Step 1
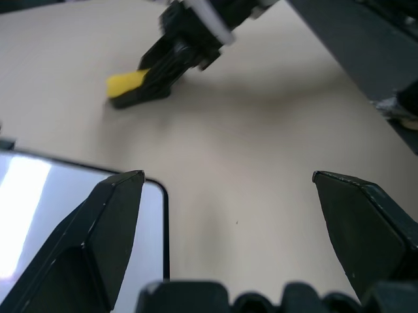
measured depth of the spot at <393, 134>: 235 millimetres.
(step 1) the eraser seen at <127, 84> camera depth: 276 millimetres.
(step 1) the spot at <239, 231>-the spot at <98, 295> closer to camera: The spot at <98, 295>.
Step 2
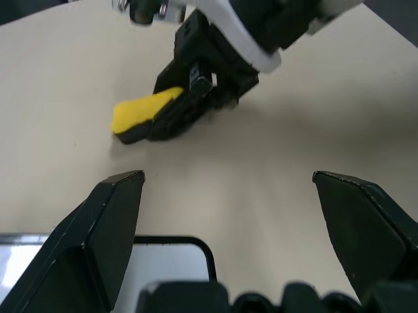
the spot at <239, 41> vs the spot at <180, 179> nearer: The spot at <239, 41>.
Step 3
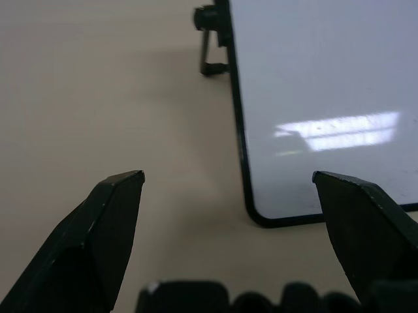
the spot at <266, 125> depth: 136 millimetres.
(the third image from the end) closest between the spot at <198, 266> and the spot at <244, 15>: The spot at <198, 266>.
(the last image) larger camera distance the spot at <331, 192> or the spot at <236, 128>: The spot at <236, 128>.
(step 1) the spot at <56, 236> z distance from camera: 61 millimetres.
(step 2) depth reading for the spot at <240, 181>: 191 millimetres.
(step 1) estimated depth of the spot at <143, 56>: 279 millimetres.
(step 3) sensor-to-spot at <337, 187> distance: 87 millimetres.
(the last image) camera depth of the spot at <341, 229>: 83 millimetres.
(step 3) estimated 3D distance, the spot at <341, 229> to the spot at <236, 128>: 73 millimetres.
